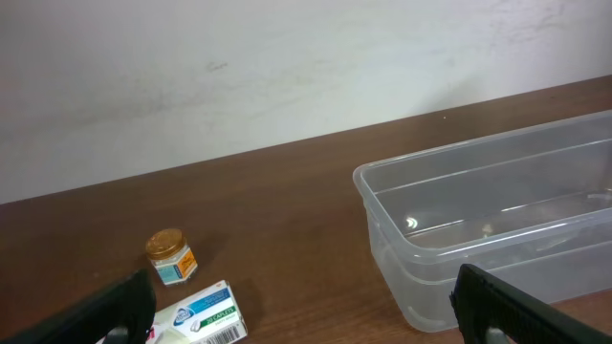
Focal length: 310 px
Input: quick one: does the jar at pixel (170, 257) move right or left to get to the container at pixel (421, 278)?
[A] left
[B] right
Output: [B] right
Input: Does the box at pixel (196, 315) have to shift right or left so it's in the horizontal middle of the photo?
[A] left
[B] right
Output: [B] right
Input: If the box at pixel (196, 315) were slid to the jar at pixel (170, 257), which way would it move in the image, down or up?
[A] up
[B] down
Output: [A] up
Input: Seen from the camera, does the container at pixel (421, 278) appear closer or farther than the jar at pixel (170, 257)?
[A] closer
[B] farther
Output: [A] closer
